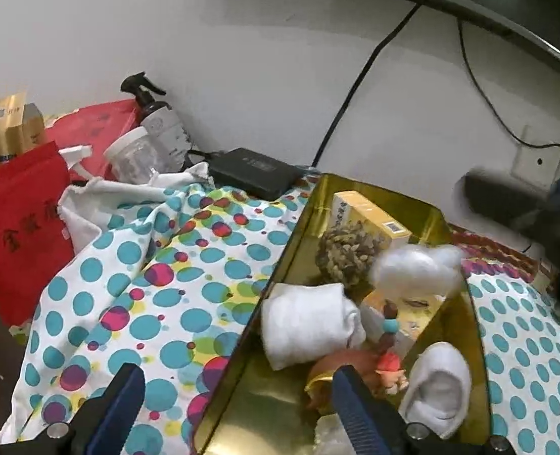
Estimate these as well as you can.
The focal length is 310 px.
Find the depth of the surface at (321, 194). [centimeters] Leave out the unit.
37.0

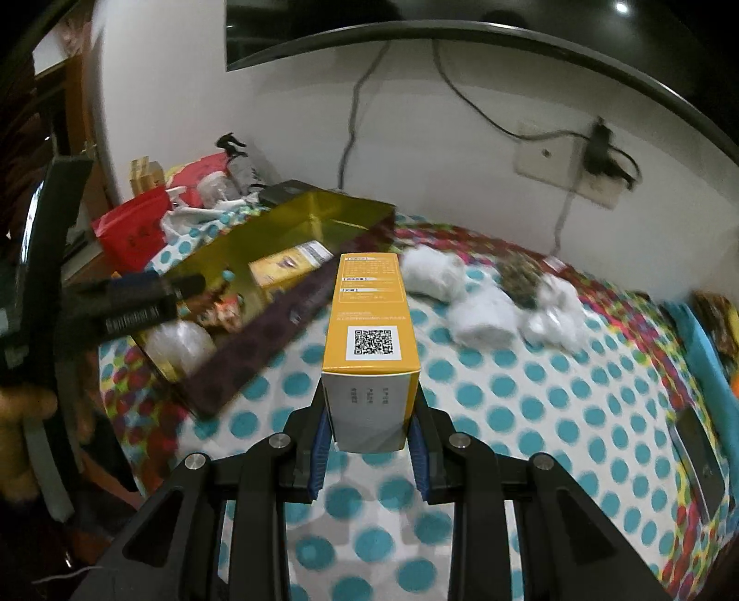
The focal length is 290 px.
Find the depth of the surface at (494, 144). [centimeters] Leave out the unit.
33.6

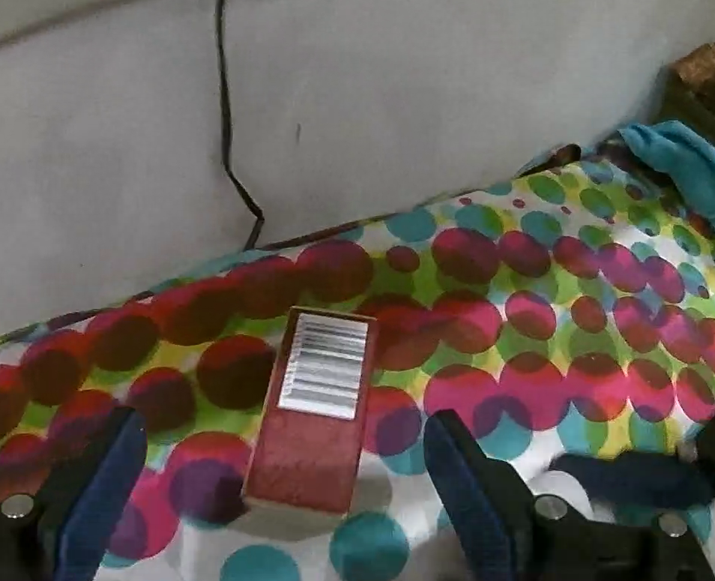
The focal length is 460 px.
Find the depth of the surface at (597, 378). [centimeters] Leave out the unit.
16.8

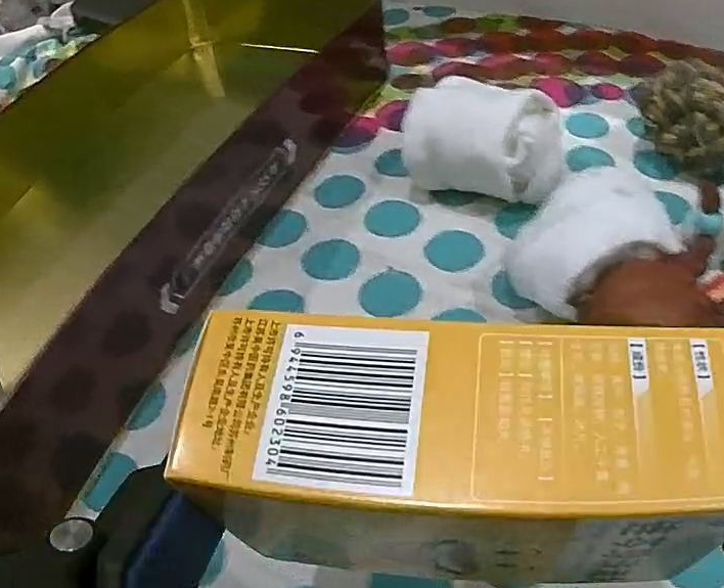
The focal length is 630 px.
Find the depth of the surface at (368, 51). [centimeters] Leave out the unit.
32.8

